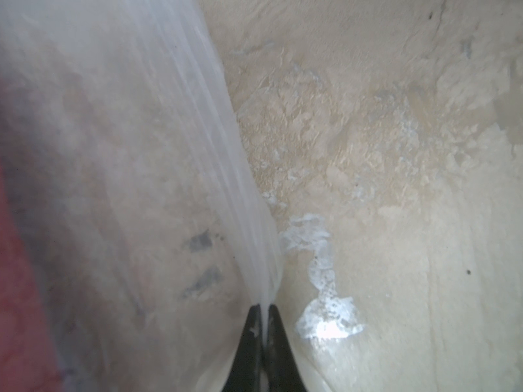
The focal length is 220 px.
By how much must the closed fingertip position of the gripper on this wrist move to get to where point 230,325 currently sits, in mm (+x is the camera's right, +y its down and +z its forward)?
(-16, 8, 7)

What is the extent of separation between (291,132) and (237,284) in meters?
0.075

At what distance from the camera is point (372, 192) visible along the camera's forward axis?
111 mm

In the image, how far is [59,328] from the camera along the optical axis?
101mm

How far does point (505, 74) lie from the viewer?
0.388ft

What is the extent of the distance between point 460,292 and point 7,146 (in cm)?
23.0

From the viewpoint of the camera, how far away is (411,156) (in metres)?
0.113

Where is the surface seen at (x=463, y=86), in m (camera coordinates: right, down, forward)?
(0.111, -0.056, 0.117)

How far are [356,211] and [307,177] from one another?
0.095 ft

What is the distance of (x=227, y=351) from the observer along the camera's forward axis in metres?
0.103

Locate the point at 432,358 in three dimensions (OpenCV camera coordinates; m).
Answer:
(0.082, 0.073, 0.106)

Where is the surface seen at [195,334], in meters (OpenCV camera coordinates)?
(-0.030, 0.060, 0.103)

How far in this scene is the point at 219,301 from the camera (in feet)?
0.342

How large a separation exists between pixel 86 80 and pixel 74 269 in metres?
0.085

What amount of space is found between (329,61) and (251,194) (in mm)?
79

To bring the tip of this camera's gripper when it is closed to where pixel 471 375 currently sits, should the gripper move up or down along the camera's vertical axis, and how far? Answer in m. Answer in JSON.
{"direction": "down", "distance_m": 0.032}

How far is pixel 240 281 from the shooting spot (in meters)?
0.105

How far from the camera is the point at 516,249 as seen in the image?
11.0cm

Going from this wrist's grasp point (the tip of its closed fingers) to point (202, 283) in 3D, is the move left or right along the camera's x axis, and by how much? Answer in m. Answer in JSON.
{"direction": "left", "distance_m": 0.029}

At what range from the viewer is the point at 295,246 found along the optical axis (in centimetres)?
10.8

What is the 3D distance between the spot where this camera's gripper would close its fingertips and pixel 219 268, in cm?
2.8

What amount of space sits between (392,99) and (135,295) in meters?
0.158
